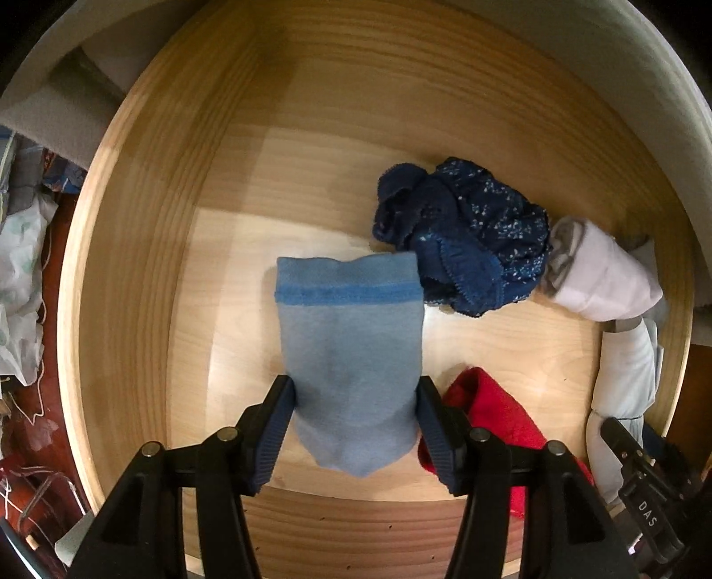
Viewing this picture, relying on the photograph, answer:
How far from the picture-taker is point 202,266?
0.13m

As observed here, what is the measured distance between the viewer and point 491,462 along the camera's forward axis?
2.39 inches

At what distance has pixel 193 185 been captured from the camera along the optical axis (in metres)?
0.12

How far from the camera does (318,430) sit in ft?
0.36

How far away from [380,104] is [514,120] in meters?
0.10

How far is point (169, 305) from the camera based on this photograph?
0.411ft

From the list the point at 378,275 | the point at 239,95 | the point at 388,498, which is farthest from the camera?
the point at 388,498

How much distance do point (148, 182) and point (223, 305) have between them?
0.07 m

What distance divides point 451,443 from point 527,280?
9.3 centimetres

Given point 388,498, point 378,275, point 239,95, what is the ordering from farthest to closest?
point 388,498, point 239,95, point 378,275

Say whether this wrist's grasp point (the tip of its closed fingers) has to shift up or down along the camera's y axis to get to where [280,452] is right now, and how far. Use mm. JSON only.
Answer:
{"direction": "down", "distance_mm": 50}

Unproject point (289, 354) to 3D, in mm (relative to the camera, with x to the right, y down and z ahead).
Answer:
(-26, 20, 113)

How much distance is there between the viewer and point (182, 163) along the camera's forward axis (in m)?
0.10

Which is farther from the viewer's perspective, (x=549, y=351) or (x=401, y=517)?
(x=549, y=351)

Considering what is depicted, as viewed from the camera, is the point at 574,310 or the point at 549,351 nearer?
the point at 574,310

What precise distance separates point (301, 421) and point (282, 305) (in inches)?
2.13

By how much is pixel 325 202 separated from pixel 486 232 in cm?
8.3

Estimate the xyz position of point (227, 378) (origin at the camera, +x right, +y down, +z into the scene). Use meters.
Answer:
(-0.068, 0.040, 0.135)

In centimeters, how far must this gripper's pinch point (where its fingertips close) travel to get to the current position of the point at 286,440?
5.6

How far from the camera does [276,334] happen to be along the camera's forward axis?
0.14 metres

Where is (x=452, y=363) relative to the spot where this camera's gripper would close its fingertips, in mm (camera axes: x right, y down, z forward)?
(58, -2, 18)

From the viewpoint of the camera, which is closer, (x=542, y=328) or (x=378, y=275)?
(x=378, y=275)

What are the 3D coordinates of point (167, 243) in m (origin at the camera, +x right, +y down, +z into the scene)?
(-0.092, -0.031, 0.112)

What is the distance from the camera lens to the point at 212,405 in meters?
0.13

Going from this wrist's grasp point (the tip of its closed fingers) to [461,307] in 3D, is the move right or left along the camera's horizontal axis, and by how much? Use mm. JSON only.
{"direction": "right", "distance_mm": 52}

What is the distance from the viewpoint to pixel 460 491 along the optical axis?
63 mm

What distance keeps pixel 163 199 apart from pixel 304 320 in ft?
0.29
